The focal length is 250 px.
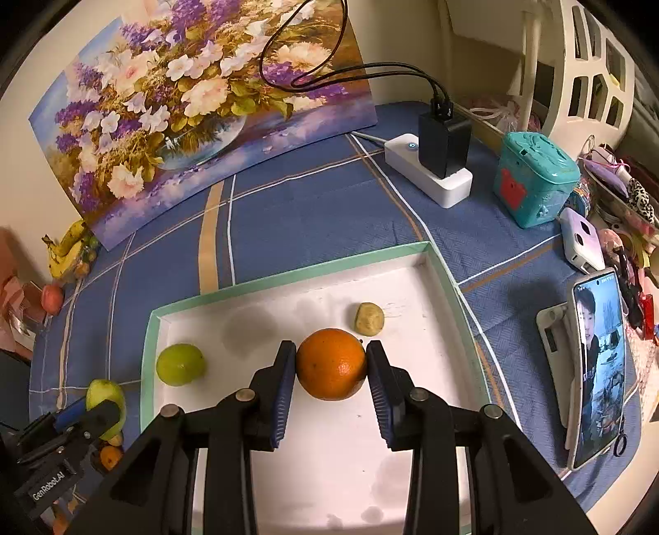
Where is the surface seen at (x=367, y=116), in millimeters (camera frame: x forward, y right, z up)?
(335, 62, 262)

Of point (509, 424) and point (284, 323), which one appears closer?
point (509, 424)

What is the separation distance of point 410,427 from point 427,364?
121 millimetres

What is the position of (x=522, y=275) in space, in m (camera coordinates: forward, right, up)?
(0.187, 0.183, 0.007)

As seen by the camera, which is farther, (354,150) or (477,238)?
(354,150)

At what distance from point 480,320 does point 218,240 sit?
0.947 ft

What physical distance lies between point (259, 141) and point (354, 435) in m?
0.390

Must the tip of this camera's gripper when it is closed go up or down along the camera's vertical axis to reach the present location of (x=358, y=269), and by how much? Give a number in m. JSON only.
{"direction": "up", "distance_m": 0.047}

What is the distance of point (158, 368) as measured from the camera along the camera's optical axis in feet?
0.599

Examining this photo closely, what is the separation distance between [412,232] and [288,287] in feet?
0.414

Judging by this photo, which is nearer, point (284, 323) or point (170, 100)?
point (284, 323)

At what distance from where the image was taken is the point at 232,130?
31.0 cm

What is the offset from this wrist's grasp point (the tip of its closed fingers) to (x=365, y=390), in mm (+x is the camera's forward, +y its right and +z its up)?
(46, 26, -44)

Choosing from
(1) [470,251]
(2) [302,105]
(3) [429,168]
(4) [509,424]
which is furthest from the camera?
(2) [302,105]

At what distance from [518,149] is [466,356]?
19.7 cm

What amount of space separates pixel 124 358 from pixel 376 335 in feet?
1.027

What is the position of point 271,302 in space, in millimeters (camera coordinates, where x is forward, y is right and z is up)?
(229, -53, -19)

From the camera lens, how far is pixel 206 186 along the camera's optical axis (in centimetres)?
36.3

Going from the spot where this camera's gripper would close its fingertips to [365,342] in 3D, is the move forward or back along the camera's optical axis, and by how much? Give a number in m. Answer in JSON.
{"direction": "forward", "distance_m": 0.064}

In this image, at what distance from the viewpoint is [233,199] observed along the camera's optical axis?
32.1 centimetres

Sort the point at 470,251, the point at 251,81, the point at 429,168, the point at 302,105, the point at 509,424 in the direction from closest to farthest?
the point at 509,424, the point at 470,251, the point at 429,168, the point at 251,81, the point at 302,105

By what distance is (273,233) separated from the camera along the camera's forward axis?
0.882 feet

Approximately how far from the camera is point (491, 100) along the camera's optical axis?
0.980ft

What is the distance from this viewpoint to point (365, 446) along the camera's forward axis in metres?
0.154

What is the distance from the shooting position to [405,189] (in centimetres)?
26.7

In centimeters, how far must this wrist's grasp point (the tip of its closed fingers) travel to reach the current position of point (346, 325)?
7.6

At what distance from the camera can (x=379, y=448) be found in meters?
0.151
